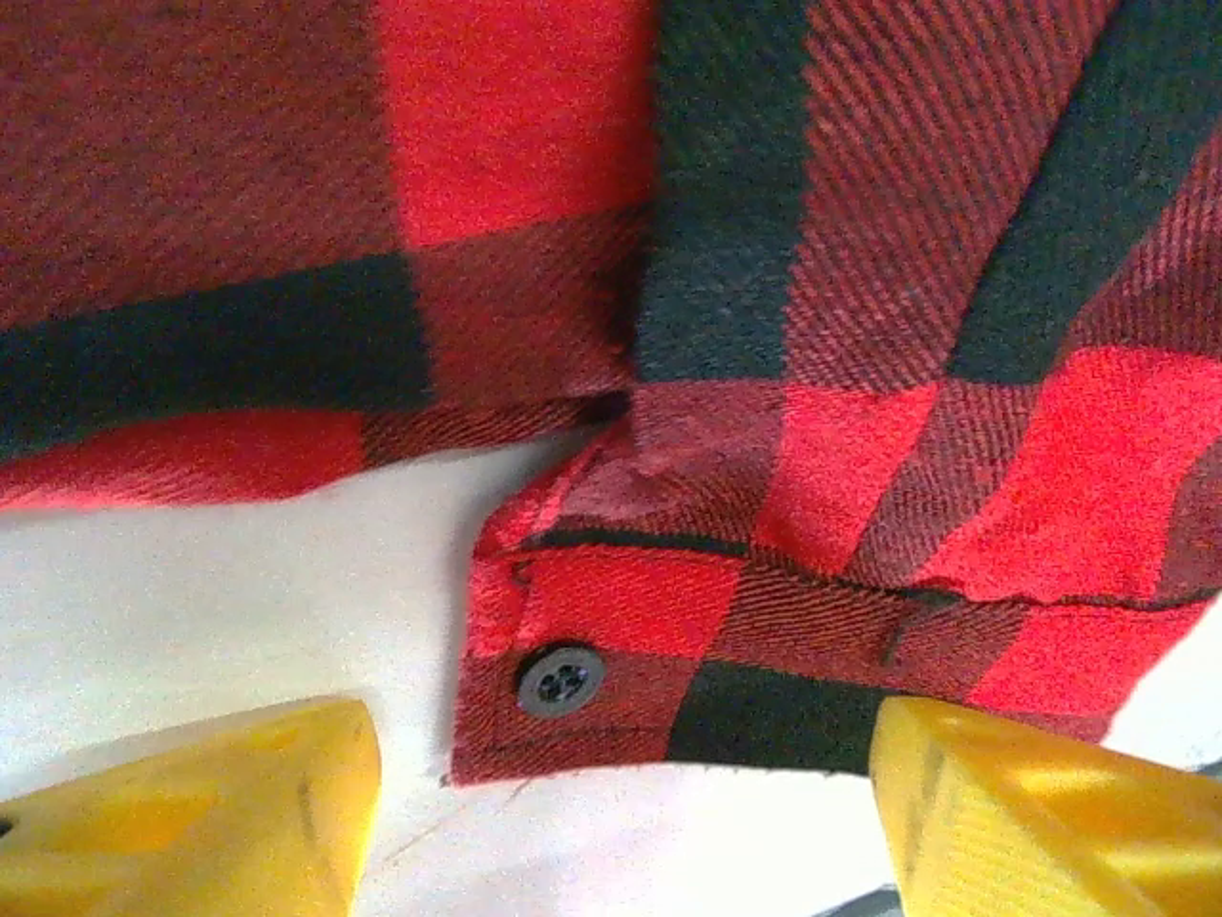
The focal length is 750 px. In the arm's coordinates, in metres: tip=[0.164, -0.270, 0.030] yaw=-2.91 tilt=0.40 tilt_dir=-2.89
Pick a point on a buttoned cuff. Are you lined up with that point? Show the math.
Buttoned cuff: at (631, 673)
Spot straight below the gripper: (596, 686)
Error right in the picture ≈ 0.005 m
Error up in the picture ≈ 0.000 m
Picture right, in the arm's axes = (cos(yaw), sin(yaw)) = (cos(-2.91), sin(-2.91)) = (-0.973, -0.230)
Picture up, in the arm's axes = (-sin(yaw), cos(yaw)) = (0.230, -0.973)
Move = error right × picture right + error up × picture up = 0.005 × (-0.973, -0.230) + 0.000 × (0.230, -0.973) = (-0.005, -0.001) m
Goal = tip + move = (0.164, -0.270) + (-0.005, -0.001) = (0.159, -0.271) m
Distance to move = √((-0.005)² + (-0.001)²) = 0.005 m
Lined up (within 0.02 m)? 0.005 < 0.02, so yes
